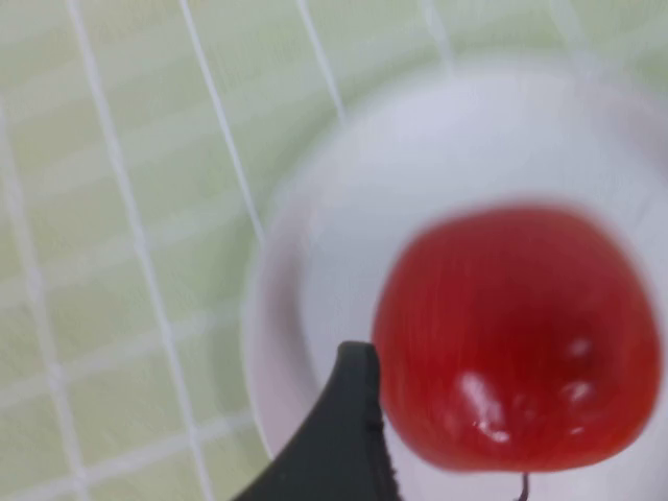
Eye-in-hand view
distance from camera to the apple near (517, 334)? Answer: 178 mm
How far into the scene is the white plate near (344, 241), counting from the camera? Answer: 249 mm
What distance separates point (516, 382) from point (72, 86)? Answer: 236 mm
How far into the scene is point (544, 430), counting from the camera? Answer: 169 mm
Checking: how far is point (72, 86) from my camera right now? Answer: 292 mm
